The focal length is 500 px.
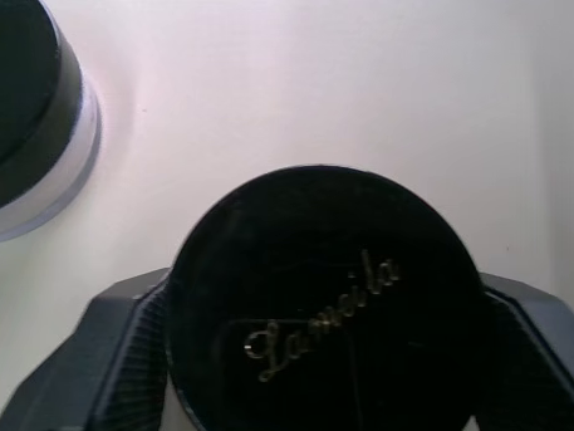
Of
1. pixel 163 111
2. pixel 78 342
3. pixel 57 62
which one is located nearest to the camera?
pixel 78 342

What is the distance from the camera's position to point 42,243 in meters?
0.104

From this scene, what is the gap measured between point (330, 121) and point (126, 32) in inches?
2.21

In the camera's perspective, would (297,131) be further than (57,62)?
Yes

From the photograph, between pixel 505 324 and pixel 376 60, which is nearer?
pixel 505 324

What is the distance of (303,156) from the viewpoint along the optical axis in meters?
0.114

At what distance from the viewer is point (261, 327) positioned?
0.074 metres

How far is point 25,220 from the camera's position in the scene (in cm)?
10.0

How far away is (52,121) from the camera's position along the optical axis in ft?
0.289

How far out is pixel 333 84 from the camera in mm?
121

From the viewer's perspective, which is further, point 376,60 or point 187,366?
point 376,60

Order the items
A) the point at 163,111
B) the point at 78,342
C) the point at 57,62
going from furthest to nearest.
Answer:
the point at 163,111 > the point at 57,62 > the point at 78,342

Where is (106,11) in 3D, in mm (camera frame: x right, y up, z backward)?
(-46, 52, -125)

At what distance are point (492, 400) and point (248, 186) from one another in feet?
0.166

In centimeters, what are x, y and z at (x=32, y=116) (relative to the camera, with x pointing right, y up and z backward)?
(-4.4, 1.7, -8.4)

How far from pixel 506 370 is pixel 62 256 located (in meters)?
0.087

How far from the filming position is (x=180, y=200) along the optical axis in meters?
0.109

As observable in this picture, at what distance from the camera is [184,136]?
11.4 centimetres

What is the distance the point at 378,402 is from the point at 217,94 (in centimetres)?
7.9

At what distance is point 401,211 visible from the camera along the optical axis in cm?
7.8

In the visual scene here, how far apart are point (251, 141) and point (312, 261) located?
0.047m

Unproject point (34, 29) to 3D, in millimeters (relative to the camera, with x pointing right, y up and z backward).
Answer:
(-46, 34, -90)

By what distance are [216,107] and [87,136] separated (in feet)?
0.099
